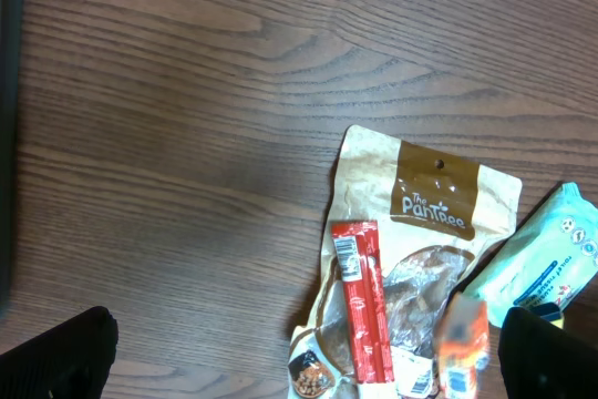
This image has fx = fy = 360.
The in-plane displacement between the gripper axis and the orange carton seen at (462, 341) amounts to 12.0cm to the right and 14.1cm down.
The horizontal offset in the image from the tool tip to the teal wipes pack is 20.3cm to the right.
